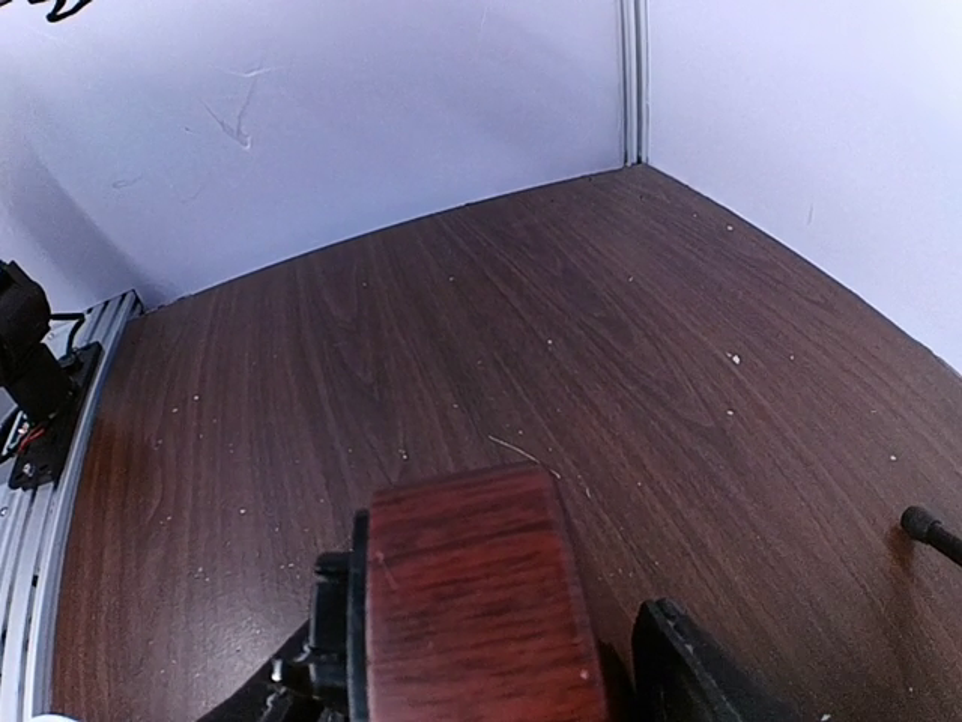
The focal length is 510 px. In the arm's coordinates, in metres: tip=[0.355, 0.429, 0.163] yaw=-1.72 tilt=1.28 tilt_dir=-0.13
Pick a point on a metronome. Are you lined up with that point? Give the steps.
Metronome: at (466, 594)
Where the gripper would land if it went straight down: (496, 631)
Error right in the image: about 0.002 m
Error up in the image: about -0.013 m, after correcting for the viewing angle (in raw pixels, the point is above the landing spot)
Image right, in the arm's axes = (cos(yaw), sin(yaw)) = (cos(-1.72), sin(-1.72)) = (-0.149, -0.989)
Image up, in the arm's axes = (-sin(yaw), cos(yaw)) = (0.989, -0.149)
Move = error right * image right + error up * image up = 0.002 * (-0.149, -0.989) + (-0.013) * (0.989, -0.149) = (-0.013, 0.000) m
Goal = tip + move = (0.355, 0.429) + (-0.013, 0.000) = (0.342, 0.429) m
Distance to move = sqrt((-0.013)^2 + 0.000^2) = 0.013 m
Lined up (within 0.02 m)? 0.013 < 0.02, so yes
